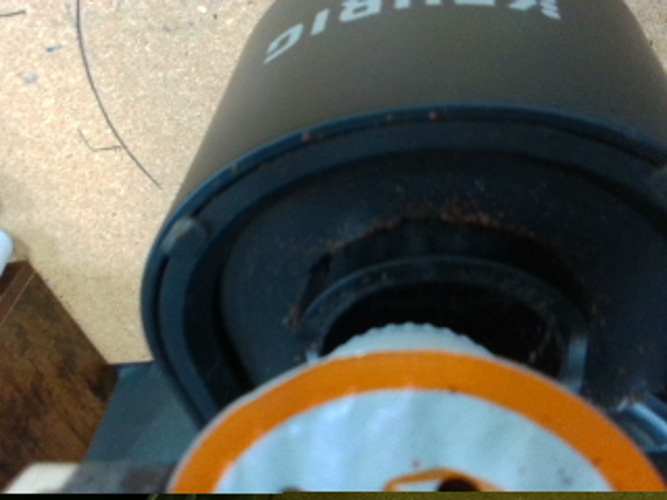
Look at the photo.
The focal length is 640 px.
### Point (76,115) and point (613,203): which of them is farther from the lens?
point (76,115)

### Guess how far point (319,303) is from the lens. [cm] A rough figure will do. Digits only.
12

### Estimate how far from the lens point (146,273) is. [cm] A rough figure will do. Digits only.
12

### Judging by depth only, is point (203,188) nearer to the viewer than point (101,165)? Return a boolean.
true

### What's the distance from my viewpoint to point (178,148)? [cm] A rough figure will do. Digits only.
44

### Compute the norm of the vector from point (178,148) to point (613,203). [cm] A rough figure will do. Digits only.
37

